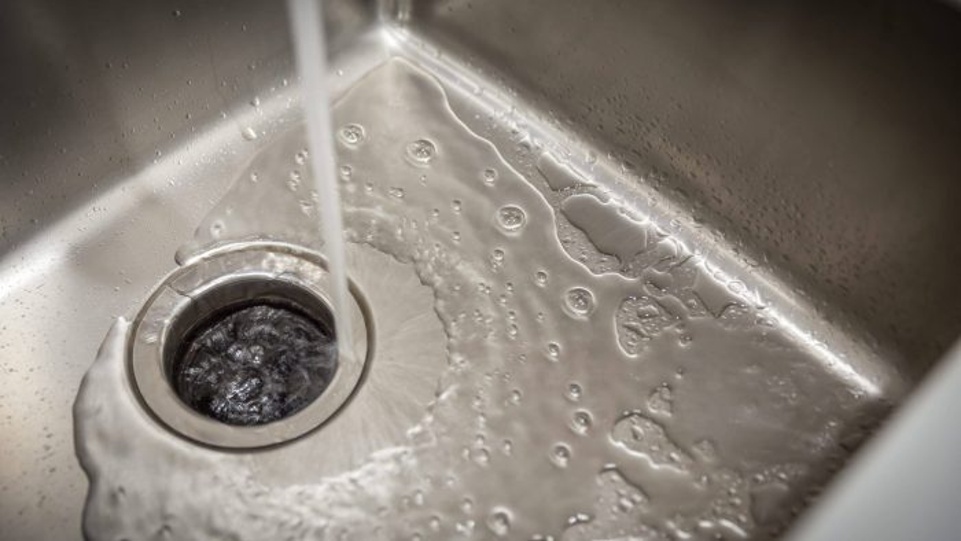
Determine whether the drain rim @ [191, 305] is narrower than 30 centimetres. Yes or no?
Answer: Yes
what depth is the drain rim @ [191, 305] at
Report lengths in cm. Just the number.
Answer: 61
